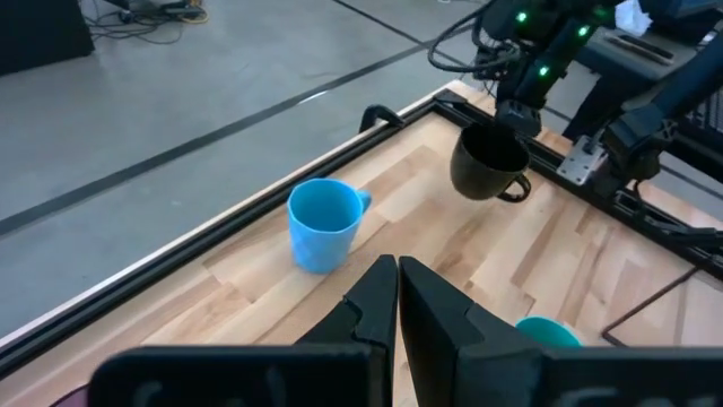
Would the green cup need a longer hook than the black mug at <490, 139> to pull it in to the camera?
Answer: no
If the two were slid sideways, each keeping its distance from the camera, until they overlapped in the picture, which of the green cup or the black mug at <490, 139> would be partly hidden?
Answer: the black mug
If the two vertical halves of the frame changed places, would the green cup be found to the left of the centre line?
Answer: yes
Should I advise someone starting from the light-blue mug at <328, 205> to search to the right in the image for the green cup?
Answer: yes
Would moving the black mug at <490, 139> leftward in the camera view bring it horizontally closer to the light-blue mug at <328, 205>?
Answer: yes
Compared with the black mug at <490, 139>, does the light-blue mug at <328, 205> have more room between it and the photo's bottom edge?
Answer: no
